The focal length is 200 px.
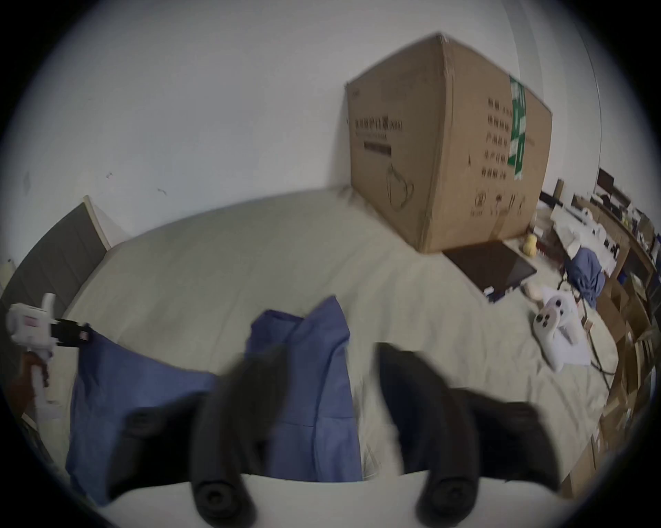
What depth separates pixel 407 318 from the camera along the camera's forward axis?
0.29m

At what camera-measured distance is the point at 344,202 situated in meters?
0.70

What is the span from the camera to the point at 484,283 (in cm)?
33.3

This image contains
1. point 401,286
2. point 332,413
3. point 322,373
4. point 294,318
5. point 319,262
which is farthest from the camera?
point 319,262

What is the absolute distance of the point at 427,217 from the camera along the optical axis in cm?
38.1

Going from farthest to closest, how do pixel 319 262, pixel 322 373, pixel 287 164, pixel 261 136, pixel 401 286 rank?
pixel 287 164
pixel 261 136
pixel 319 262
pixel 401 286
pixel 322 373

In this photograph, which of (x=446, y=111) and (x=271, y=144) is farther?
(x=271, y=144)

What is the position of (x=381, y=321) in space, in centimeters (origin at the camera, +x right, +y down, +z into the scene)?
(8.0, 9.0, 29.2)

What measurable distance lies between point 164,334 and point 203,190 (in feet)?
2.38

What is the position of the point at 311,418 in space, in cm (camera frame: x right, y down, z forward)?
(-2.1, 17.7, 18.0)

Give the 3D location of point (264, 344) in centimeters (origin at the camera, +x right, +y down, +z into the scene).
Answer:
(-9.6, 11.7, 26.1)

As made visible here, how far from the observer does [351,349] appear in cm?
25.9

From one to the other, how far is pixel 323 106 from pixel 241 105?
34.3cm

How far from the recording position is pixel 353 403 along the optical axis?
19.9cm

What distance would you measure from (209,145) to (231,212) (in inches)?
13.07

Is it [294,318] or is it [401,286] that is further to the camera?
[401,286]

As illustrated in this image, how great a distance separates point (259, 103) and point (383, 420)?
1000 mm

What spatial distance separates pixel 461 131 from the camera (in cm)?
25.4

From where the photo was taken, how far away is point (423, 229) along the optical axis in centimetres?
40.3

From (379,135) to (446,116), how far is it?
0.956 feet

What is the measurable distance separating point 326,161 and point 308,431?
0.92 meters

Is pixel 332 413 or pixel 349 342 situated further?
pixel 349 342

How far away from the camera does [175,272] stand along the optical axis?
426 millimetres
